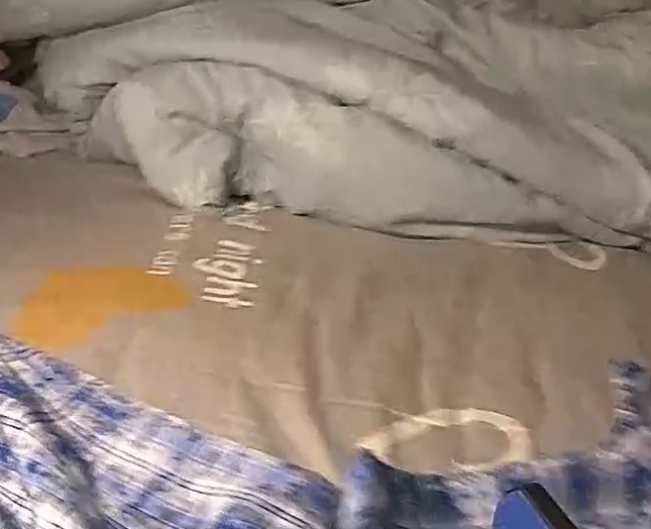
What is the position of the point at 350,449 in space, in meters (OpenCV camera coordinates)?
(0.017, 0.111, 0.365)

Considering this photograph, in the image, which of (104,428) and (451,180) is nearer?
(104,428)

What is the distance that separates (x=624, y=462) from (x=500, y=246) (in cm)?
30.5

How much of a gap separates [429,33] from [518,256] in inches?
10.98

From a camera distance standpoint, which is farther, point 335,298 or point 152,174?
point 152,174

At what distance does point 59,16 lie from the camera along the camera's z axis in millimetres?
643

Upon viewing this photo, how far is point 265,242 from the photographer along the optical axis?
0.570 meters

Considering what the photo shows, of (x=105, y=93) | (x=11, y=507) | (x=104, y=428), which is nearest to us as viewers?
(x=11, y=507)

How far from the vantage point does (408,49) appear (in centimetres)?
64.1

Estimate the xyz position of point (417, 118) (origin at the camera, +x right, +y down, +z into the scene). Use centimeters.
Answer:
(9.0, -14.0, 58.4)

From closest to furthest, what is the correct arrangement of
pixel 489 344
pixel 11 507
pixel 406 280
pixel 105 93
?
1. pixel 11 507
2. pixel 489 344
3. pixel 406 280
4. pixel 105 93

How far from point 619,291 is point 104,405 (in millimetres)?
490

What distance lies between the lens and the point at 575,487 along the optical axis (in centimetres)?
33.6

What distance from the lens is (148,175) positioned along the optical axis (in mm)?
600

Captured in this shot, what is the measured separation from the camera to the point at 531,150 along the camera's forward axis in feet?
1.941

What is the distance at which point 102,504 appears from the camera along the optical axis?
287 mm

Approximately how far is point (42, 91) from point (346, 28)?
378 mm

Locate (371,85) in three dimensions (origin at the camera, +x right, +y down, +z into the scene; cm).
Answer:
(4.8, -17.2, 58.2)

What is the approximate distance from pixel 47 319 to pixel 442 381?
29.6 centimetres

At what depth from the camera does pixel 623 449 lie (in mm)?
360

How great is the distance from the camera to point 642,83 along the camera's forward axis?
2.108 feet

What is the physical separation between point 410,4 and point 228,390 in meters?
0.527

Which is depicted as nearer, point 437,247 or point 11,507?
point 11,507
